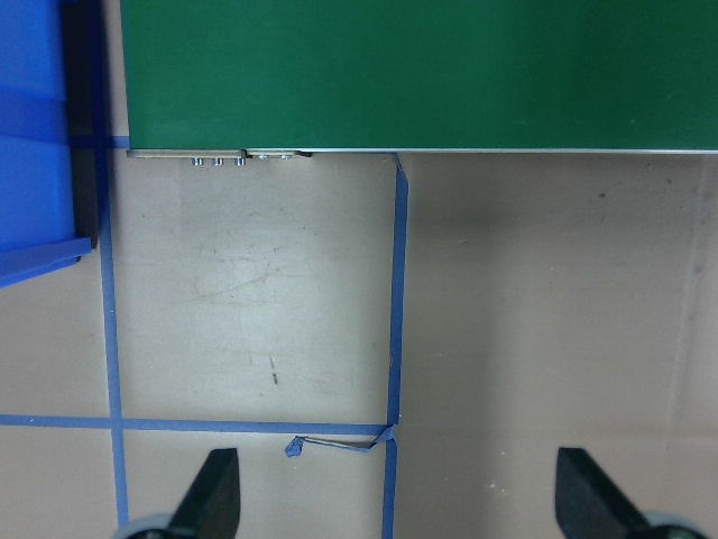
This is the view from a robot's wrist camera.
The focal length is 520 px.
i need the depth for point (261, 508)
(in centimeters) 46.7 cm
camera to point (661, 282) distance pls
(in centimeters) 42.9 cm
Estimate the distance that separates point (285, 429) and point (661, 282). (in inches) 13.4 in
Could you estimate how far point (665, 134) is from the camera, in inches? 13.4 in
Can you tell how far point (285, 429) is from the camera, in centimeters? 45.4 cm
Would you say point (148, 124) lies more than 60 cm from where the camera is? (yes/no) no
